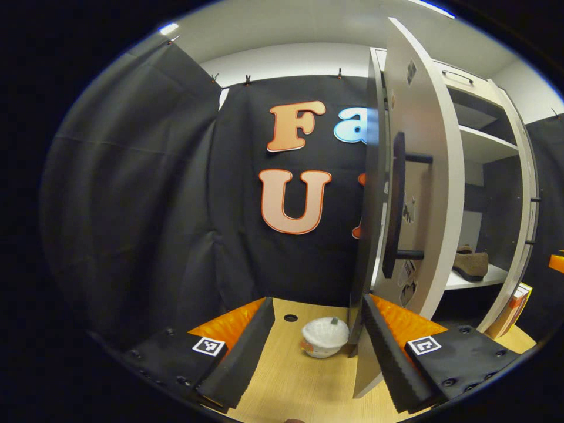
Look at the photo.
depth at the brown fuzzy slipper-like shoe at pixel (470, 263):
11.6 in.
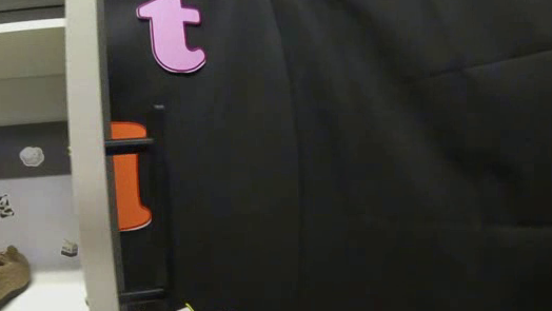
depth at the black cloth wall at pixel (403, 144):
32.2 in.
